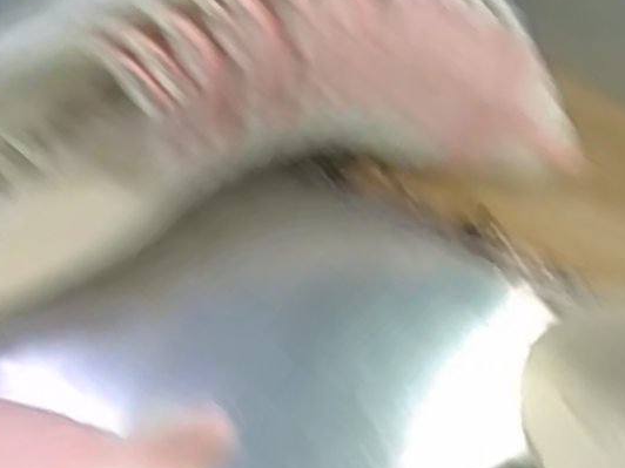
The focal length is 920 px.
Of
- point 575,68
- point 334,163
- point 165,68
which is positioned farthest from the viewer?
point 575,68

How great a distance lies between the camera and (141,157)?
58.3 centimetres

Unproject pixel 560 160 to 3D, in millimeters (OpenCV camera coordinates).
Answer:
(174, -52, 671)

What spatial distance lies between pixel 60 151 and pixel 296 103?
0.537ft

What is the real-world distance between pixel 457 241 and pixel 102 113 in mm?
267

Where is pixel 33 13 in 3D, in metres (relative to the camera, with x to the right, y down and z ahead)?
(-0.181, -0.143, 0.590)

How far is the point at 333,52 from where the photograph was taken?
62.1 cm

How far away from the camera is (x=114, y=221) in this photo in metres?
0.593

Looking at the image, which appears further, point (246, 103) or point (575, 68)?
point (575, 68)

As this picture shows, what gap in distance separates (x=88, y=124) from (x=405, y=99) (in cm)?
21.8

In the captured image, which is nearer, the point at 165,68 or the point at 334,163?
the point at 165,68

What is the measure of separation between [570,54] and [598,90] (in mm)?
41

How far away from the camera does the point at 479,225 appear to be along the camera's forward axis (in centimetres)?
67.2

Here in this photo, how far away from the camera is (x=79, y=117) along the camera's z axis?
626mm

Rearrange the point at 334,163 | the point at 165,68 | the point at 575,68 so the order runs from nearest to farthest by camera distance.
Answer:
the point at 165,68
the point at 334,163
the point at 575,68

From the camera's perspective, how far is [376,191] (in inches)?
27.13

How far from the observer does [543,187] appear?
67.5 centimetres

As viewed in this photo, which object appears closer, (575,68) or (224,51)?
(224,51)

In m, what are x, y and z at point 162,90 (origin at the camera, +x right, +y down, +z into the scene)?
(-0.094, -0.089, 0.571)

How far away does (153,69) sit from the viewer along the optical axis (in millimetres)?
567

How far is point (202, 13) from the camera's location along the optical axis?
0.589 meters

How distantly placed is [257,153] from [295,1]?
0.102 metres

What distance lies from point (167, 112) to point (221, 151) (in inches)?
1.96
